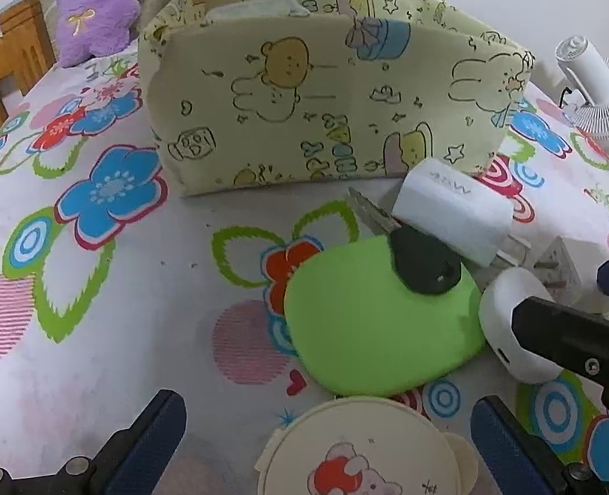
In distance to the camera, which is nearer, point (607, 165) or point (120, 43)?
point (607, 165)

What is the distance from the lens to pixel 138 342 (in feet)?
0.448

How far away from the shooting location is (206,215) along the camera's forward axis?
18.2 cm

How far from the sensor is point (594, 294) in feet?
0.437

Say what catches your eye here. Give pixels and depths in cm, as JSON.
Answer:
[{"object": "green pouch", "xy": [378, 327], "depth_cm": 13.5}]

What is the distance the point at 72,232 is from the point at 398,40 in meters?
0.201

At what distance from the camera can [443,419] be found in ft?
0.390

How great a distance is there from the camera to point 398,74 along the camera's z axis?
0.142 meters

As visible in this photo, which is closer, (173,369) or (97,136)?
(173,369)

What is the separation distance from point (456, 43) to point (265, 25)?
86mm

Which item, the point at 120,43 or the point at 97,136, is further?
the point at 120,43

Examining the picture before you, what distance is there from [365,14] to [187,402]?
0.296 meters

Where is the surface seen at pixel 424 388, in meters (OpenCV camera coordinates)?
(0.050, 0.057, 0.128)

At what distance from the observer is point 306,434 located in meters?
0.108

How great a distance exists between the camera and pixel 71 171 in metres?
0.212

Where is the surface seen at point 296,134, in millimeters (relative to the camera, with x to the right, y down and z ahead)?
(-4, -56, 165)

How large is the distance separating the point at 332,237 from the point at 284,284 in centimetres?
3.6

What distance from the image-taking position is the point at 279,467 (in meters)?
0.101
